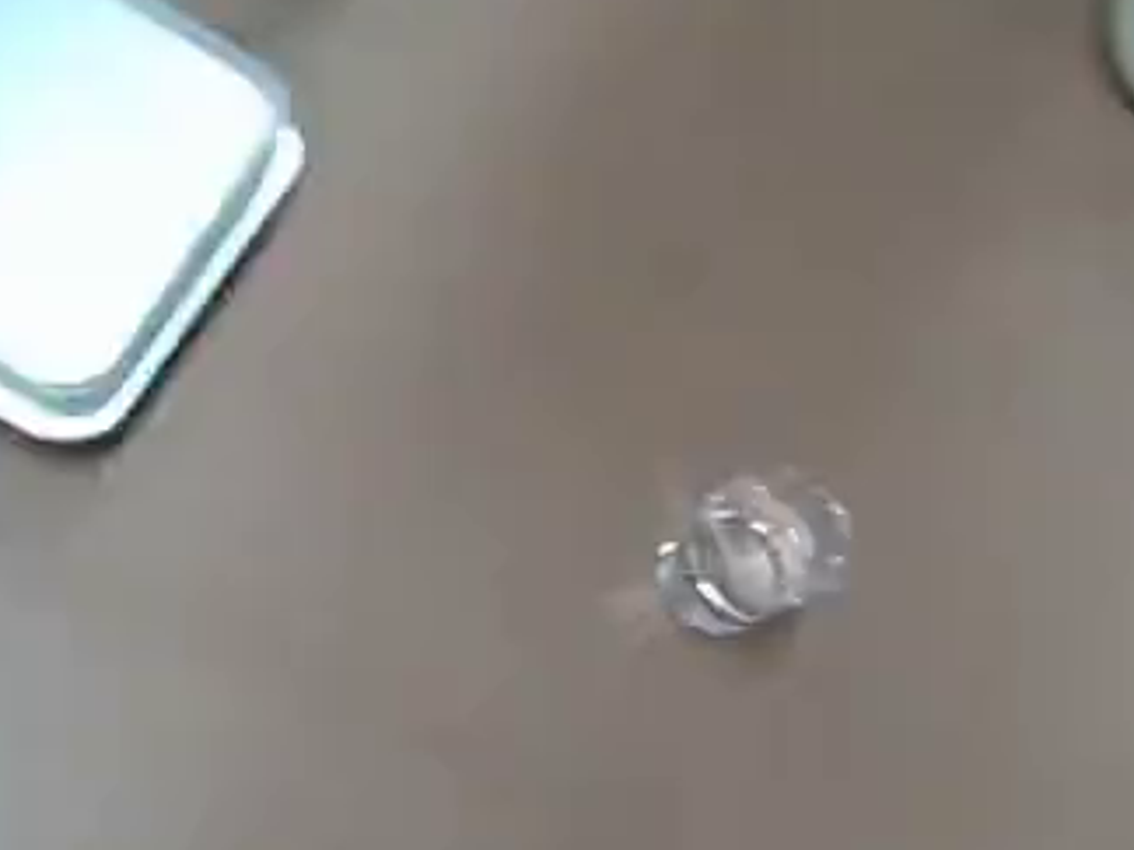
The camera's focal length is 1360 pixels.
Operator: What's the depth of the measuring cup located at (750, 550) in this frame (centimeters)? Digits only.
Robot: 48.9
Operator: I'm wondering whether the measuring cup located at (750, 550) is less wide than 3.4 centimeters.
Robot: No
